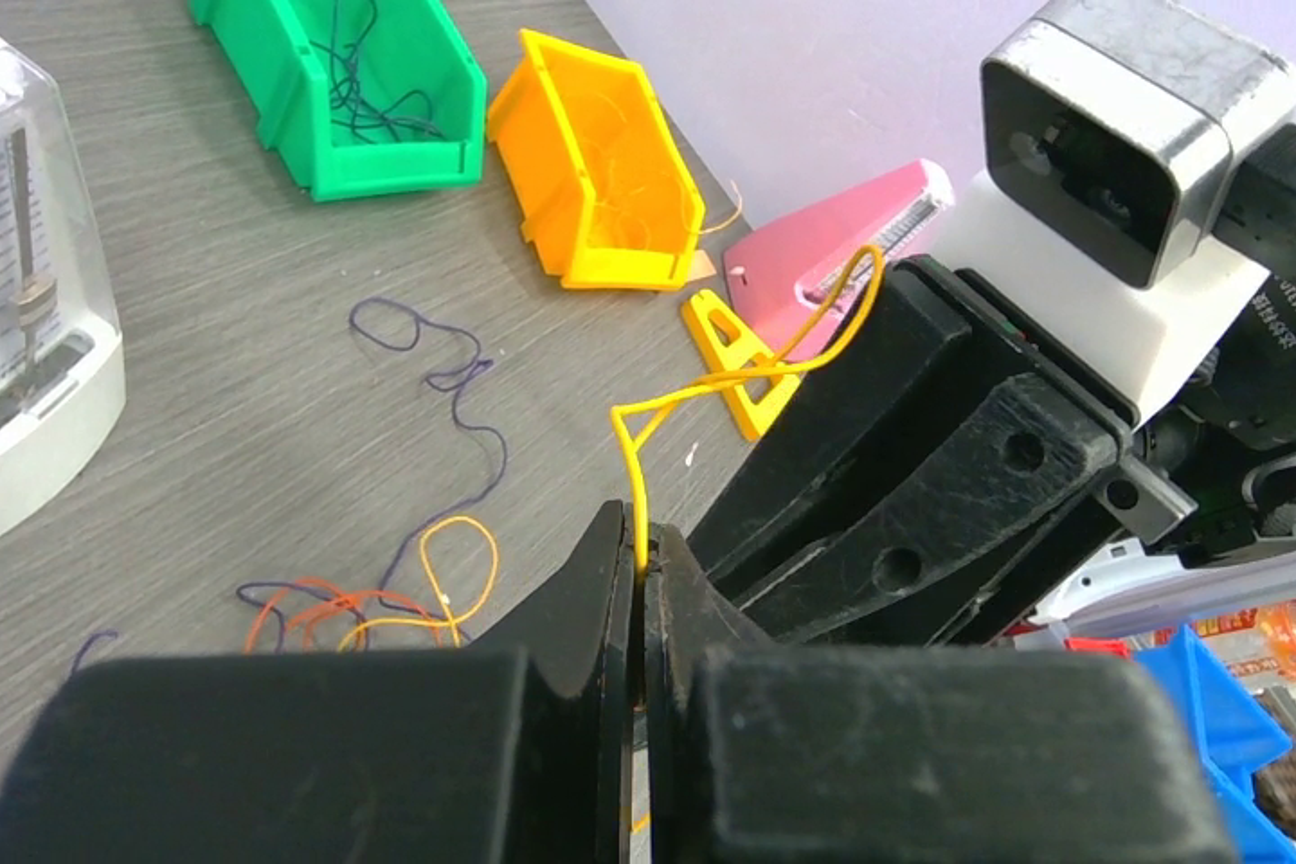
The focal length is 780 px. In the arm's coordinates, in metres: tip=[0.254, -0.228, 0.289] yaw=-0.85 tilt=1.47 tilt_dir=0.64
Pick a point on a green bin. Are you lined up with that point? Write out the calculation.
Green bin: at (355, 153)
Where the gripper would land if it went straight down: (258, 752)
Offset right in the picture ≈ -0.042 m, ignoring height (the point only appears right of the landing spot because of the viewpoint)
Offset up in the picture ≈ 0.313 m
Picture right, in the arm's axes = (cos(yaw), sin(yaw)) = (cos(-0.85), sin(-0.85)) = (0.660, -0.751)
Picture up, in the arm's axes = (-sin(yaw), cos(yaw)) = (0.751, 0.660)
Move = offset right * picture right + offset up * picture up = -0.042 * (0.660, -0.751) + 0.313 * (0.751, 0.660) = (0.207, 0.238) m
New position = tip + move = (0.254, -0.228) + (0.207, 0.238) = (0.461, 0.010) m
Length of the move = sqrt(0.207^2 + 0.238^2) = 0.315 m
Lined up (within 0.02 m)? 0.315 >= 0.02, so no
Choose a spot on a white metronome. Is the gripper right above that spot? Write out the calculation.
White metronome: at (6, 324)
Where the gripper would land if it went straight down: (258, 752)
Offset right in the picture ≈ -0.130 m
Offset up in the picture ≈ 0.099 m
Picture right, in the arm's axes = (cos(yaw), sin(yaw)) = (cos(-0.85), sin(-0.85)) = (0.660, -0.751)
Picture up, in the arm's axes = (-sin(yaw), cos(yaw)) = (0.751, 0.660)
Move = offset right * picture right + offset up * picture up = -0.130 * (0.660, -0.751) + 0.099 * (0.751, 0.660) = (-0.011, 0.163) m
New position = tip + move = (0.254, -0.228) + (-0.011, 0.163) = (0.243, -0.065) m
Length of the move = sqrt((-0.011)^2 + 0.163^2) = 0.163 m
Lined up (within 0.02 m)? 0.163 >= 0.02, so no
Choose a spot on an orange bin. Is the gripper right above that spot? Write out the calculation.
Orange bin: at (589, 188)
Where the gripper would land if it went straight down: (258, 752)
Offset right in the picture ≈ 0.099 m
Offset up in the picture ≈ 0.356 m
Picture right, in the arm's axes = (cos(yaw), sin(yaw)) = (cos(-0.85), sin(-0.85)) = (0.660, -0.751)
Picture up, in the arm's axes = (-sin(yaw), cos(yaw)) = (0.751, 0.660)
Move = offset right * picture right + offset up * picture up = 0.099 * (0.660, -0.751) + 0.356 * (0.751, 0.660) = (0.333, 0.161) m
New position = tip + move = (0.254, -0.228) + (0.333, 0.161) = (0.587, -0.067) m
Length of the move = sqrt(0.333^2 + 0.161^2) = 0.370 m
Lined up (within 0.02 m)? 0.370 >= 0.02, so no
